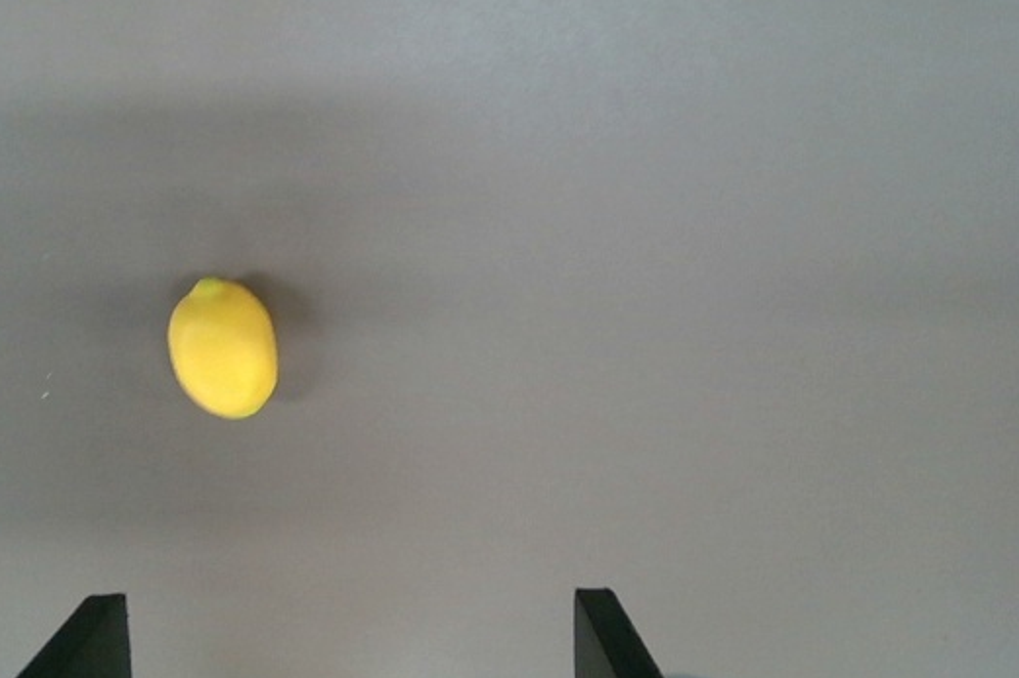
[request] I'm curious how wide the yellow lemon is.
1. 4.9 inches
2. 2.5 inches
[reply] 2
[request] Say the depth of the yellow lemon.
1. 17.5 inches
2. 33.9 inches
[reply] 1
